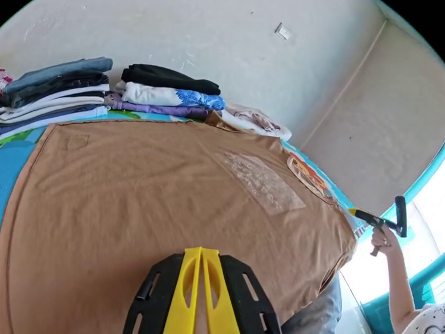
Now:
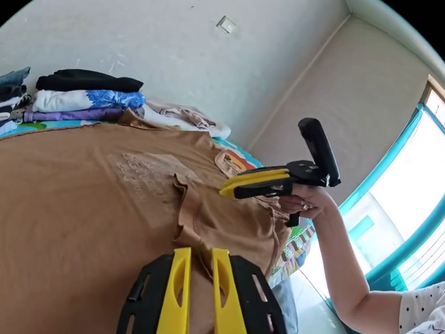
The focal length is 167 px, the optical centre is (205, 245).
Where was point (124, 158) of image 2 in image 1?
[229, 158]
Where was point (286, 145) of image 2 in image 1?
[337, 149]
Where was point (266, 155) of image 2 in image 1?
[319, 157]
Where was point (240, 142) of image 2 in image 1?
[295, 143]
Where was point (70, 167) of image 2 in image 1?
[192, 159]
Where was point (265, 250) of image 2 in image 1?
[331, 241]
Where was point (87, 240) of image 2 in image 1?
[234, 217]
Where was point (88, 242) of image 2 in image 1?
[236, 219]
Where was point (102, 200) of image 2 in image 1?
[232, 191]
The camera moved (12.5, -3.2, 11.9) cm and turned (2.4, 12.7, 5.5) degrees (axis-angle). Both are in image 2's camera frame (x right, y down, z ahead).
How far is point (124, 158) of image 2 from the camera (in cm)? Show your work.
Match in image 1: (229, 158)
Lens distortion: too large to triangulate
Estimated depth ≈ 31.5 cm
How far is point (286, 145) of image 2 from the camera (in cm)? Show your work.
Match in image 1: (337, 149)
Lens distortion: too large to triangulate
Estimated depth ≈ 144.9 cm
